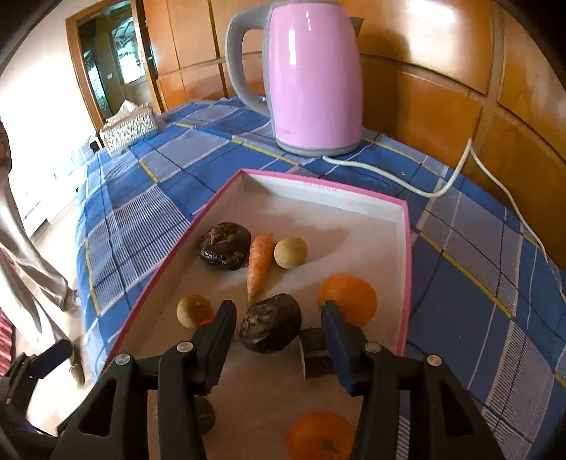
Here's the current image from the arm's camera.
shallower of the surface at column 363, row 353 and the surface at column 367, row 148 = surface at column 363, row 353
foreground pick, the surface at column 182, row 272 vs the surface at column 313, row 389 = surface at column 313, row 389
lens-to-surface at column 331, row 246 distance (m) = 0.195
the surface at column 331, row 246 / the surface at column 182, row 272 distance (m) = 0.141
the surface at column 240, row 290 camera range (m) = 0.177
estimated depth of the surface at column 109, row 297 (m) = 0.180
